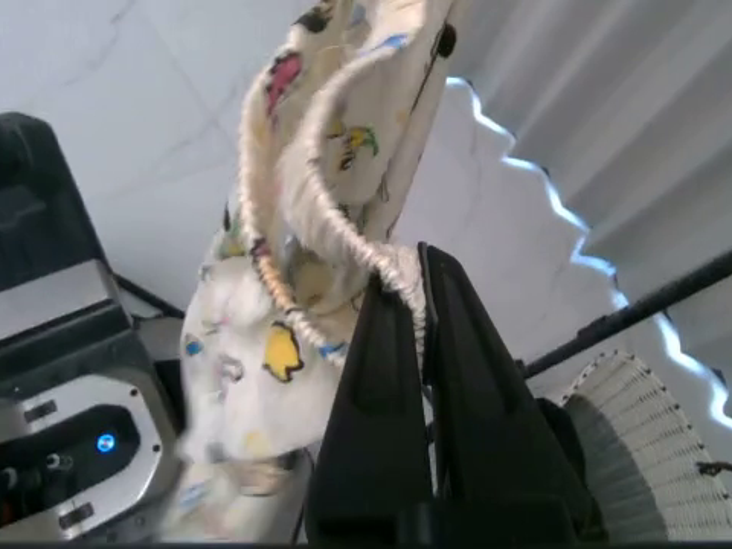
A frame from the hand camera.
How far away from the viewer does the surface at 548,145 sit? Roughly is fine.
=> The camera is 1.6m from the surface at 548,145.
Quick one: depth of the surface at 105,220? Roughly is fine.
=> Roughly 1.1m from the viewpoint.
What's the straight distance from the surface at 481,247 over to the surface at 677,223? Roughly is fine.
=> Around 0.6m.
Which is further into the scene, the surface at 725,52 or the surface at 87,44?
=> The surface at 87,44 is farther.
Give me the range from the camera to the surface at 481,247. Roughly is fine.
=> I'd say 1.5m.
